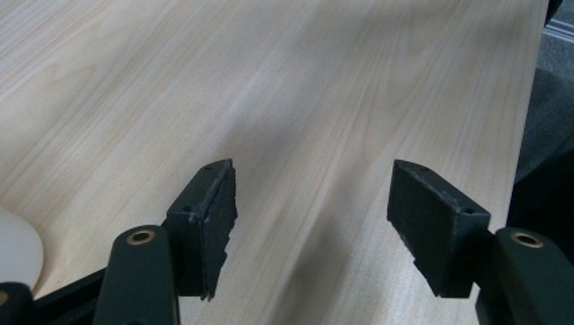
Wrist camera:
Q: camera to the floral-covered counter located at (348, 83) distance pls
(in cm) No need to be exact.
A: not in the image
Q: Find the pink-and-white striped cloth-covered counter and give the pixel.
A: not in this picture
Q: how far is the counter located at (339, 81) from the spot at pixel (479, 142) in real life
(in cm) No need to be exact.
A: 8 cm
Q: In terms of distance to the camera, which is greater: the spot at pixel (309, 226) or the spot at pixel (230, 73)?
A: the spot at pixel (230, 73)
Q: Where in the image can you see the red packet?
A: can't see any red packet
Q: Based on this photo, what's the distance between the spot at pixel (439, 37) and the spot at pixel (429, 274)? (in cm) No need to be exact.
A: 16 cm
